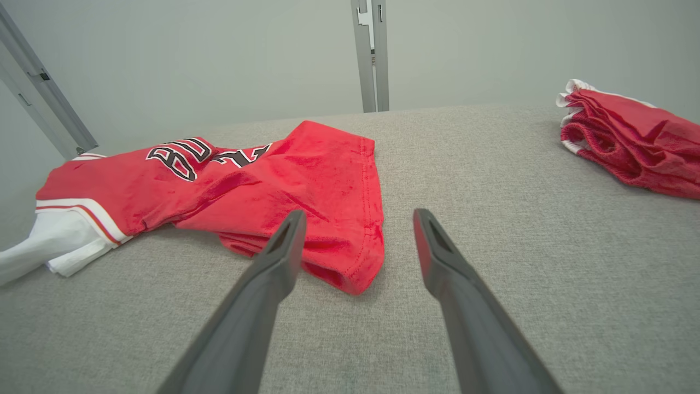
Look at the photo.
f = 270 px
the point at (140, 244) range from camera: 10.2 inches
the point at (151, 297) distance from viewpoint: 8.4 inches
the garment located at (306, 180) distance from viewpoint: 10.0 inches
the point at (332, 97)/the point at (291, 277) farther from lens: the point at (332, 97)
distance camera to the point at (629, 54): 23.9 inches
